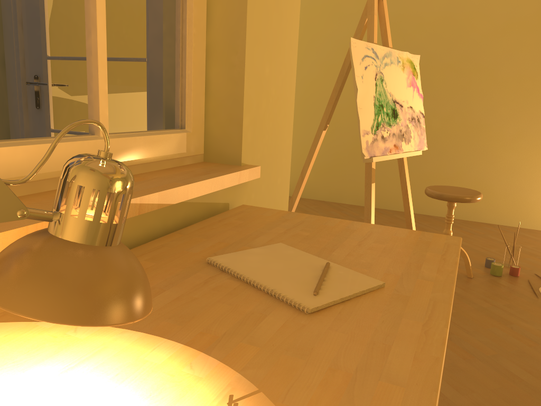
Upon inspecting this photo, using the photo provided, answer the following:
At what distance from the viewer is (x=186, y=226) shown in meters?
1.30

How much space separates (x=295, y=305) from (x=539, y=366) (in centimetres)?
173

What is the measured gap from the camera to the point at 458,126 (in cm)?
445

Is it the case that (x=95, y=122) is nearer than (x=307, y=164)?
Yes

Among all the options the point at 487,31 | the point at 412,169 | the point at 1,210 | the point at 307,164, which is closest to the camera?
the point at 1,210

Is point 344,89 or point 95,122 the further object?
point 344,89

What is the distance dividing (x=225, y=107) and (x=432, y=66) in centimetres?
350

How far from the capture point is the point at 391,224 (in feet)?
14.0

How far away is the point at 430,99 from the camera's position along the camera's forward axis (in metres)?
4.51

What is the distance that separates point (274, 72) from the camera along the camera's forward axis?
1712 millimetres

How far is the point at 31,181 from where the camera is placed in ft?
3.19

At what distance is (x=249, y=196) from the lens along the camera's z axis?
1655mm

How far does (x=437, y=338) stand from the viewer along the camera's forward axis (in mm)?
713

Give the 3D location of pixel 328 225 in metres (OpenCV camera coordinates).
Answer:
(0.16, 0.07, 1.33)

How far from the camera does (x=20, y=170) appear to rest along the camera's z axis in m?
0.94

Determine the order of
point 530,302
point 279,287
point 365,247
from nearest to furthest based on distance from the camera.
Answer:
point 279,287
point 365,247
point 530,302

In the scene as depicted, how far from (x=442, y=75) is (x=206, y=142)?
352 centimetres

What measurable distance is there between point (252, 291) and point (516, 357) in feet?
5.73

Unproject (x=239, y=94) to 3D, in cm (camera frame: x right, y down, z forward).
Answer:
(-10, -35, 152)

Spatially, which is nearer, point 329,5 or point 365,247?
point 365,247

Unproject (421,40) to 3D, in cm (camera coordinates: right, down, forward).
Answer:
(144, -154, 445)

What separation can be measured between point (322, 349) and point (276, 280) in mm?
236

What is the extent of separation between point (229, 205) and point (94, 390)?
3.27ft
